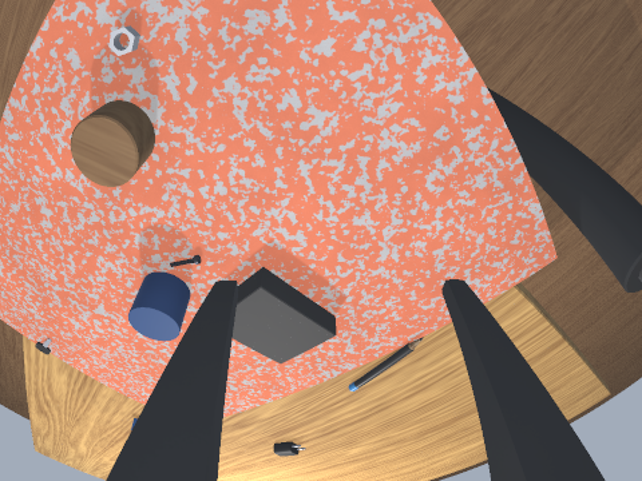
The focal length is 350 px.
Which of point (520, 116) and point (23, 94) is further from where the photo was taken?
point (520, 116)

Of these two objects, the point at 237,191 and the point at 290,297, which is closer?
the point at 237,191

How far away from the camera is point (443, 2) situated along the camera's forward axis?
0.664 m

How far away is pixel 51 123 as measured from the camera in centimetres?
18.4

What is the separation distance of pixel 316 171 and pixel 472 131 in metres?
0.110

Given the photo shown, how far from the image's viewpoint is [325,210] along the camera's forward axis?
24.5cm

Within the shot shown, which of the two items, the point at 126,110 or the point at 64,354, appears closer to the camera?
the point at 126,110

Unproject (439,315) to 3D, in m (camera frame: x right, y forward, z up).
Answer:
(0.119, 0.328, -0.075)

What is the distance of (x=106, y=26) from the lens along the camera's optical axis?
151 mm

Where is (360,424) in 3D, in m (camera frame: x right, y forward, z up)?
(0.068, 0.504, -0.294)

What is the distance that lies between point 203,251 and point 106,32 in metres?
0.178

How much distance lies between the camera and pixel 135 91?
181mm

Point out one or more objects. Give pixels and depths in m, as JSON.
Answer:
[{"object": "charger", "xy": [286, 449], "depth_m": 0.536}, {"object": "cylinder", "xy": [113, 143], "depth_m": 0.171}, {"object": "bolt", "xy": [187, 261], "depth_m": 0.263}, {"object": "box", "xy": [278, 318], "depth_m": 0.282}, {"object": "nut", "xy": [117, 40], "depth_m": 0.155}, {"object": "key", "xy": [44, 346], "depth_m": 0.361}]

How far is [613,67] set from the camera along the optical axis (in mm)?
724

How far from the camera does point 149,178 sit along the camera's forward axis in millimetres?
220

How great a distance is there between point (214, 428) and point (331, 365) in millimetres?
326

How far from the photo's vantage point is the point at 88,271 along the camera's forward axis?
0.275m

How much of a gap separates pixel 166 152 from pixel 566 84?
1.086 metres
